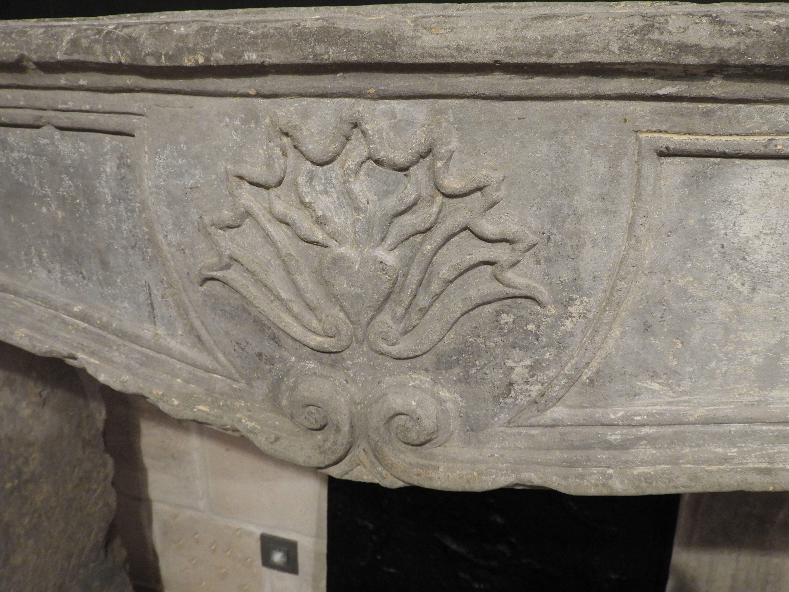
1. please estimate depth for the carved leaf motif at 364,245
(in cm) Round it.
86 cm
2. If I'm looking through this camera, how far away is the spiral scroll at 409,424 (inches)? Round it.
36 in
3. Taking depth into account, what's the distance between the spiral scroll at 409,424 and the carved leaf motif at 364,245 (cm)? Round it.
18 cm
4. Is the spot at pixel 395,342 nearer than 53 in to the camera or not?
yes
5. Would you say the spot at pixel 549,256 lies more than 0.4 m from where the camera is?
yes
